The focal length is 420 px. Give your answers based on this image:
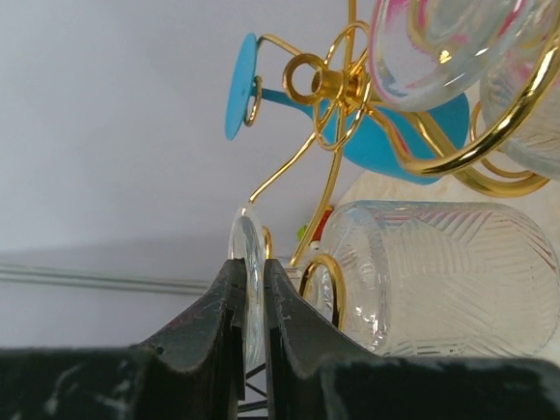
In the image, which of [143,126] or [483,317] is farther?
[143,126]

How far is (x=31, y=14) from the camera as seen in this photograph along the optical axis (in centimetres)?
49.6

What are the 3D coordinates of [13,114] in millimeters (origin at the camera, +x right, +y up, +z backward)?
(-407, 146, -616)

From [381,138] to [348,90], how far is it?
121 mm

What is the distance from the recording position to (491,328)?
149 mm

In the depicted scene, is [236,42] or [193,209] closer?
[236,42]

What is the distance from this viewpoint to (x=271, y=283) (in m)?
0.114

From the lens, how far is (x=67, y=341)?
0.937m

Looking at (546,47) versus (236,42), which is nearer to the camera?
(546,47)

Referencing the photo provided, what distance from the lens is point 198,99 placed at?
62.9 centimetres

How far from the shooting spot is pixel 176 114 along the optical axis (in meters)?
0.646

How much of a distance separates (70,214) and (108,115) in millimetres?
296

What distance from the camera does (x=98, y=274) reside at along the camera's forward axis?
1.037m

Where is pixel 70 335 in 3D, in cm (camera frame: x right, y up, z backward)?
(-48.7, -29.1, -94.6)

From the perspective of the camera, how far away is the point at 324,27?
1.790 feet

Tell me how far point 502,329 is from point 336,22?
485mm

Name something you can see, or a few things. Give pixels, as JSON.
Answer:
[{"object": "clear ribbed wine glass", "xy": [455, 277]}]

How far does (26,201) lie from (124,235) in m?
0.204
